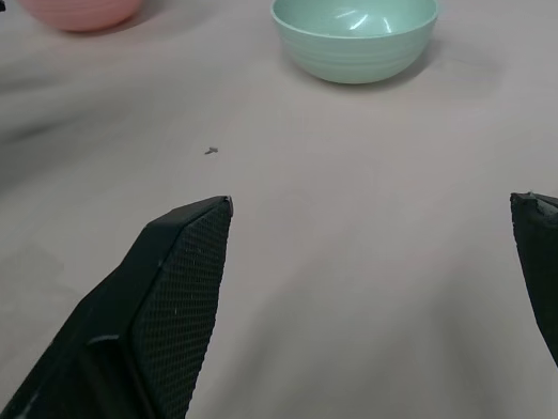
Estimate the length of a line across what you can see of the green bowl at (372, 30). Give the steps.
Physical span ≈ 11.1 cm
Edges: (278, 30), (432, 30)
Span in the image = 432 - 278 = 154 px
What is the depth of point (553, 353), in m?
0.080
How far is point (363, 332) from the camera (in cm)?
17.8
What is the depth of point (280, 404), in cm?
15.4
